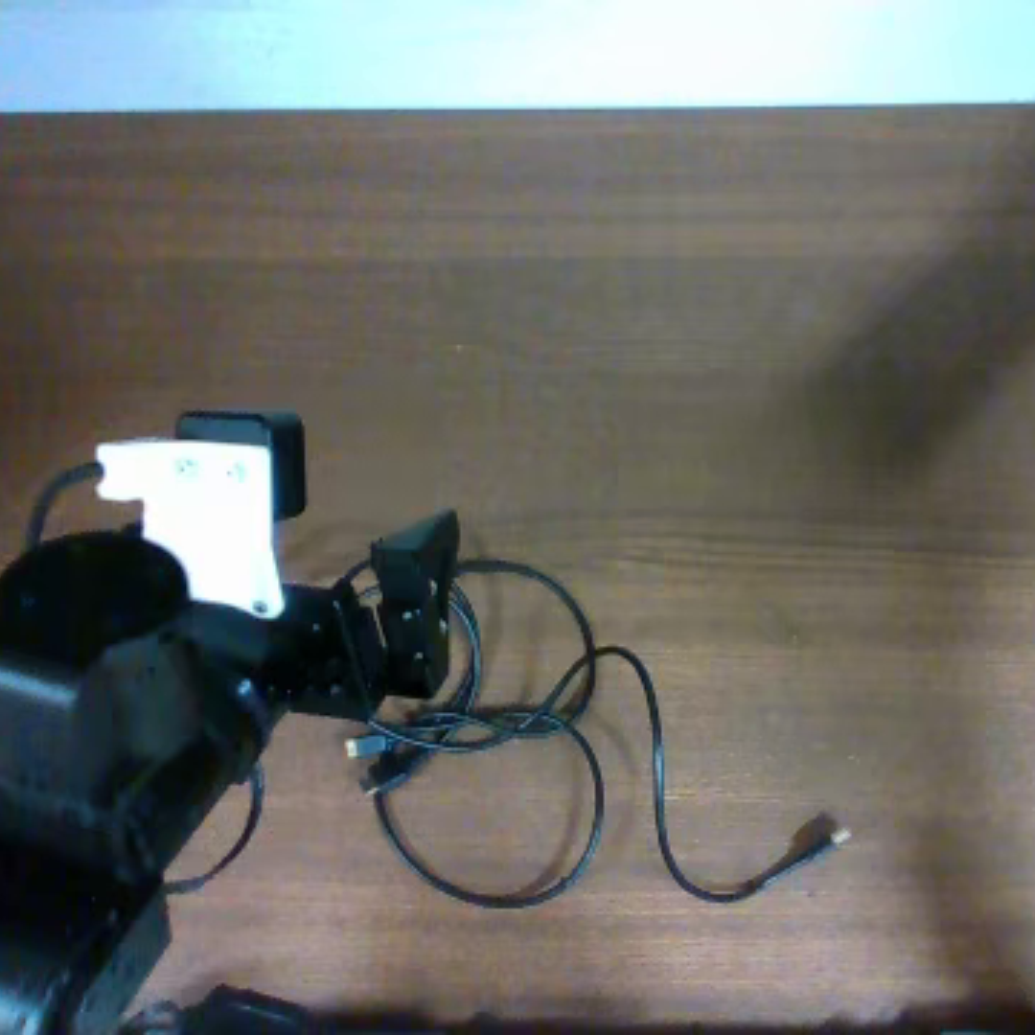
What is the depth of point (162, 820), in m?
0.45
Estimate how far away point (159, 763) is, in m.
0.45
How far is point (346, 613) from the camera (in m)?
0.51
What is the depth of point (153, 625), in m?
0.40
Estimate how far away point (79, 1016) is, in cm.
38.9
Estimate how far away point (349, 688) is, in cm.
52.6
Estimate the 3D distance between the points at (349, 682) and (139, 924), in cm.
13.3
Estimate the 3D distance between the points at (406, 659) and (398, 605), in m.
0.03
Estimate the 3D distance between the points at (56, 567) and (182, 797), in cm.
9.5
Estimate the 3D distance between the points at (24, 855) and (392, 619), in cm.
15.7
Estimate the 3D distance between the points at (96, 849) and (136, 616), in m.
0.08
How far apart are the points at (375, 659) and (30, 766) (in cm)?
15.8
